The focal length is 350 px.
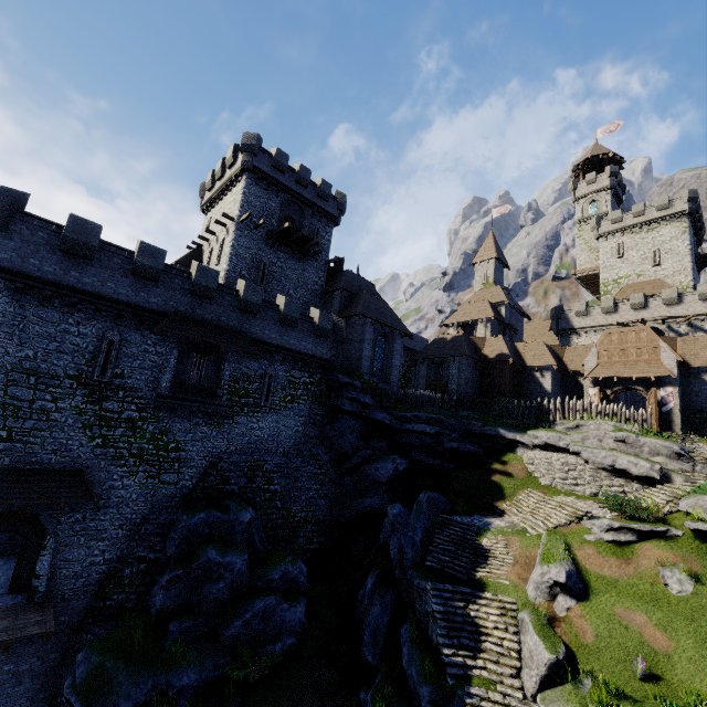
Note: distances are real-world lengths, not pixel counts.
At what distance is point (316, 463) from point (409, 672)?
13161mm

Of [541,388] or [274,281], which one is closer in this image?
[274,281]

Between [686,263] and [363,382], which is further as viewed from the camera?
[686,263]

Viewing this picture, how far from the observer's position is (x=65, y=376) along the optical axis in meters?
17.0

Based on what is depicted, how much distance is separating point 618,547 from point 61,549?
26377 mm

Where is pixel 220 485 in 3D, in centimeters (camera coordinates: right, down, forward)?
(-796, 789, 2114)

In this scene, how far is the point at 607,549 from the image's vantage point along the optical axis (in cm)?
1723

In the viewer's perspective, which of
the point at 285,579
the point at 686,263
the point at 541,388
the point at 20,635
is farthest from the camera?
the point at 686,263

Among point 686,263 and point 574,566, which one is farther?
point 686,263

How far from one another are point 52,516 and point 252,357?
1248cm

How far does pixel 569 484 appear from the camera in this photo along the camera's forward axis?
2431 cm

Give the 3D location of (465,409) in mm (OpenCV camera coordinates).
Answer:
(11092, 5519, 34969)

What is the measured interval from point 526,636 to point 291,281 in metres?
28.8

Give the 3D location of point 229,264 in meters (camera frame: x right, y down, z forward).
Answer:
(-10.13, -7.25, 28.81)

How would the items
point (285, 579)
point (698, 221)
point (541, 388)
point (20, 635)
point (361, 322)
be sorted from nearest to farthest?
point (20, 635) < point (285, 579) < point (361, 322) < point (541, 388) < point (698, 221)

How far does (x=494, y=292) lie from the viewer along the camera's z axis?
1807 inches

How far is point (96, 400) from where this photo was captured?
58.1 feet

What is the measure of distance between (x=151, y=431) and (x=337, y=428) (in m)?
12.5

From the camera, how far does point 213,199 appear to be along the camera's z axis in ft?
116

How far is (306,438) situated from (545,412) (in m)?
19.7

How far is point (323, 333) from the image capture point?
87.6 ft

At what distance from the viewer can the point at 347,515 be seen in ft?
83.1

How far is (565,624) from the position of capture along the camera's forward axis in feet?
49.0
